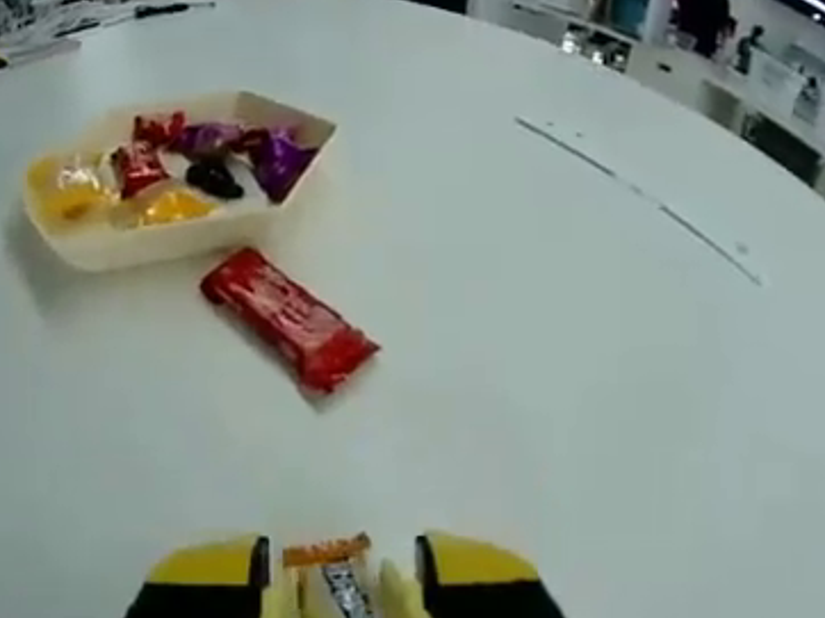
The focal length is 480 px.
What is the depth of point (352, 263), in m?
0.247
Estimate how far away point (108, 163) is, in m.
0.304
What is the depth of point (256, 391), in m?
0.186
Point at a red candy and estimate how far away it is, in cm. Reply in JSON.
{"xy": [322, 350], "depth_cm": 19.1}
